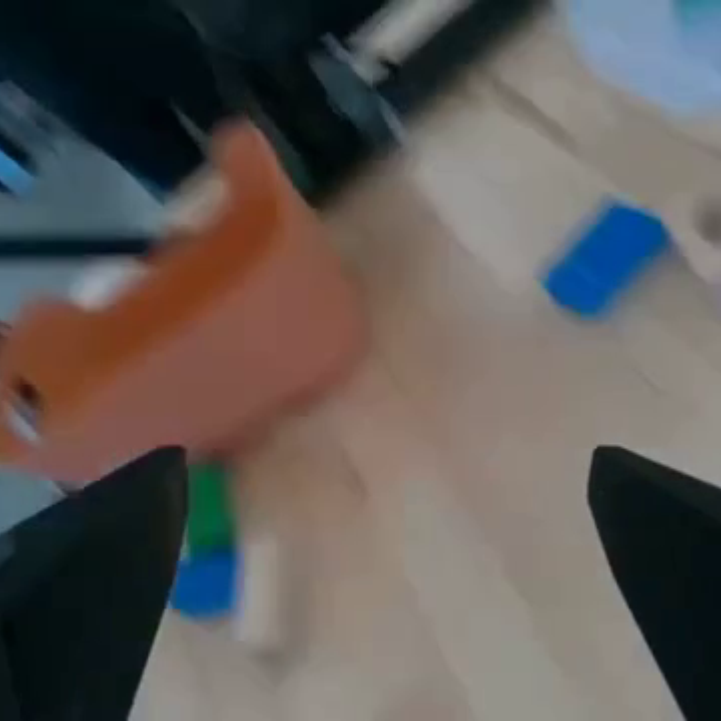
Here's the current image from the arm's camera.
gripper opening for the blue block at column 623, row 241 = 0.039 m
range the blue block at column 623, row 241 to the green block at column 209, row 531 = 0.302 m
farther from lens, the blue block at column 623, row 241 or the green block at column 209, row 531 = The green block
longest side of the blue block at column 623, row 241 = 0.067 m
